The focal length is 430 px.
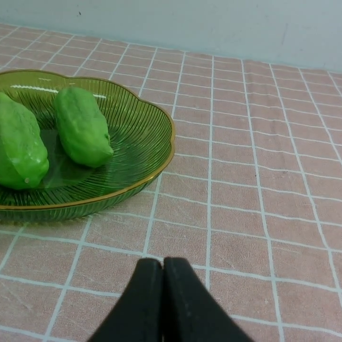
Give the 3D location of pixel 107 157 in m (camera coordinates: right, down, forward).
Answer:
(-0.057, -0.013, 0.383)

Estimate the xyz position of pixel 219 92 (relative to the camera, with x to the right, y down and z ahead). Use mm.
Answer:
(68, -110, 611)

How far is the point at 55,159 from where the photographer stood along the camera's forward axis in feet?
1.357

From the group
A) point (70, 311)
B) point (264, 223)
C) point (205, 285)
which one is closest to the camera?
point (70, 311)

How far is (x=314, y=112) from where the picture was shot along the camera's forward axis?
59.6 centimetres

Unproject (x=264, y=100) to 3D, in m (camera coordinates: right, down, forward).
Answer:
(0.129, -0.096, 0.604)

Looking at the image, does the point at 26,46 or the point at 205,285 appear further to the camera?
the point at 26,46

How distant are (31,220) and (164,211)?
11.3 cm

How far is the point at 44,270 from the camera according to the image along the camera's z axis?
0.299 metres

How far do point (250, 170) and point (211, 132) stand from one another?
8.1 cm

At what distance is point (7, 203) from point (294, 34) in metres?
0.556

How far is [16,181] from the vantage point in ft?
1.130

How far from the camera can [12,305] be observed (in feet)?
0.890

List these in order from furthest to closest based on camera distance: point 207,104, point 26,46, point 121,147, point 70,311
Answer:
point 26,46, point 207,104, point 121,147, point 70,311

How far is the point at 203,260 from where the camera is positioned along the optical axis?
0.329 m

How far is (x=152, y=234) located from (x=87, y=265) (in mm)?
61

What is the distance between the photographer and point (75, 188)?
38.1 cm

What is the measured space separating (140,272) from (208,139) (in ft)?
1.297

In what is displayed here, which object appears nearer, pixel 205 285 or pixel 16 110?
pixel 205 285

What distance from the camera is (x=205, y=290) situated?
95mm

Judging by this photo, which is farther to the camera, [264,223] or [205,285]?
[264,223]

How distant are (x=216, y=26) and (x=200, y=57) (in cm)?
5.6

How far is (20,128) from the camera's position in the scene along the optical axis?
366 mm
